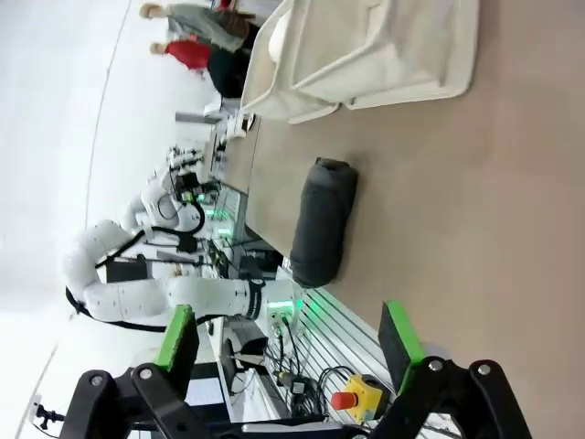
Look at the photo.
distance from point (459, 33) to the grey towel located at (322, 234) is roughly 34.2cm
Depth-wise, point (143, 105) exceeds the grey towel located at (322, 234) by 368.7cm.
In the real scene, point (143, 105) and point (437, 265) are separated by 481.8cm, point to point.
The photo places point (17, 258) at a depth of 365.0cm.
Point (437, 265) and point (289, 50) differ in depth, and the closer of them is point (437, 265).
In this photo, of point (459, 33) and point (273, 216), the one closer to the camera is point (459, 33).
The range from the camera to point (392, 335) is 12.9cm.
